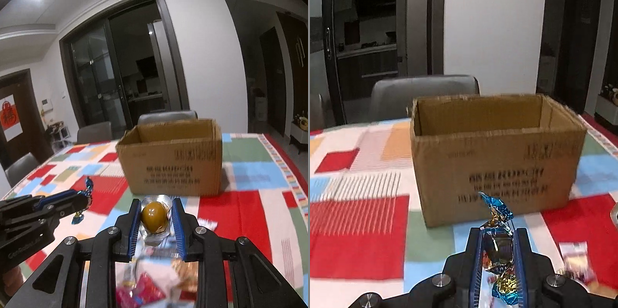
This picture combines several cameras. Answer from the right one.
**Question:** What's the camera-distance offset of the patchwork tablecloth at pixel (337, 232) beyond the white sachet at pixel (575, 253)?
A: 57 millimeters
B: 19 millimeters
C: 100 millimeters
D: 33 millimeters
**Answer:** A

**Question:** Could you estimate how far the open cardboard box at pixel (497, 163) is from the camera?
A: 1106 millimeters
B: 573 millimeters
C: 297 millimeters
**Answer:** C

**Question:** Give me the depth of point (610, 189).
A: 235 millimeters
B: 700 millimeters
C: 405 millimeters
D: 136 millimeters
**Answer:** C

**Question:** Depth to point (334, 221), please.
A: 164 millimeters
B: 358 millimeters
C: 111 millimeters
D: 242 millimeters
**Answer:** B

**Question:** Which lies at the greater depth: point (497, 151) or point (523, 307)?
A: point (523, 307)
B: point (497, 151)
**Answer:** B

